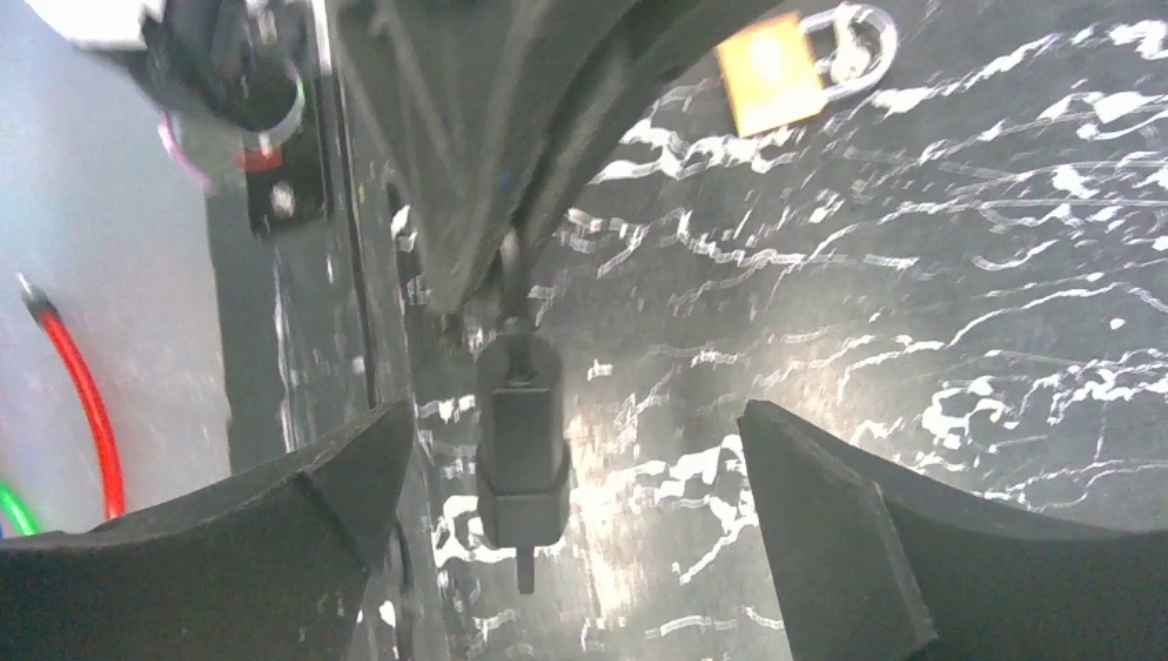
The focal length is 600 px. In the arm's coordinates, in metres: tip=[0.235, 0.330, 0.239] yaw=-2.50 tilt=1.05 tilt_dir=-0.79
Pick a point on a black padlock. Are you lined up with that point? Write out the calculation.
Black padlock: at (521, 434)
Going straight down, the gripper lands at: (663, 424)
Gap right in the picture ≈ -0.017 m
Gap up in the picture ≈ -0.005 m
Picture right, in the arm's axes = (cos(yaw), sin(yaw)) = (cos(-2.50), sin(-2.50)) = (-0.801, -0.598)
Picture up, in the arm's axes = (-sin(yaw), cos(yaw)) = (0.598, -0.801)
Move = gap right · picture right + gap up · picture up = -0.017 · (-0.801, -0.598) + (-0.005) · (0.598, -0.801) = (0.011, 0.014) m
Target = tip + move = (0.235, 0.330) + (0.011, 0.014) = (0.246, 0.344) m
Distance to move = √(0.011² + 0.014²) = 0.018 m
Lined up (within 0.02 m)? 0.018 < 0.02, so yes
